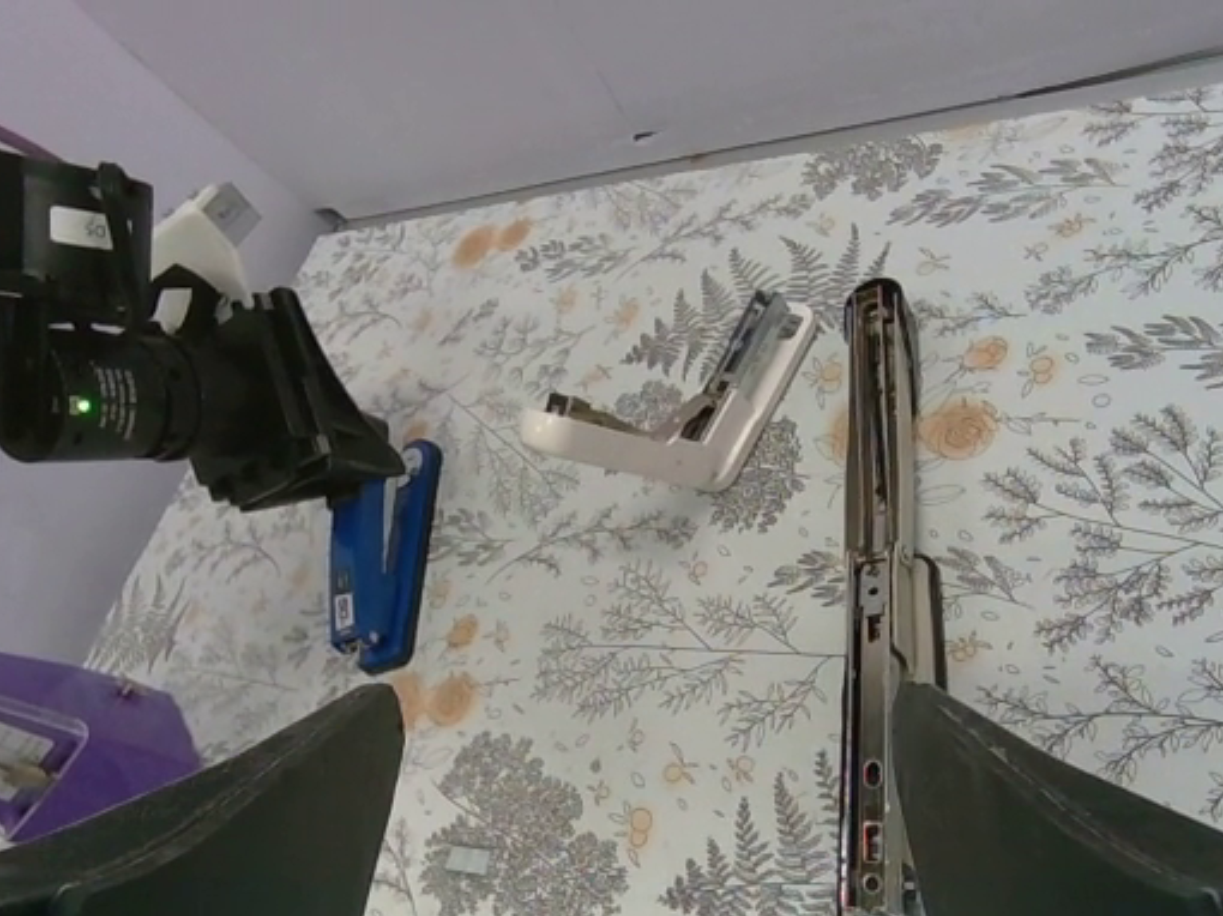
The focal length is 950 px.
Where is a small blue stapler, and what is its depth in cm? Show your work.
Position in the image: (382, 526)
Edges: (360, 668), (387, 480)
Size in the image = √((387 - 360)² + (668 - 480)²) = 190 px
Physical size ≈ 11.0 cm
Distance = focal length × physical size / size in the image = 950 × 11.0 / 190 = 55.0 cm
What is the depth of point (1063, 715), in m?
0.328
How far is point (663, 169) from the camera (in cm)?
61.0
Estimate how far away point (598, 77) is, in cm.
59.0
